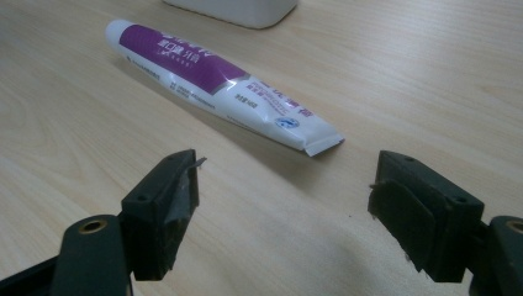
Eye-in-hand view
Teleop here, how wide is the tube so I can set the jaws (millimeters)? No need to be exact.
32 mm
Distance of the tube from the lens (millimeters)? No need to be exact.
159 mm
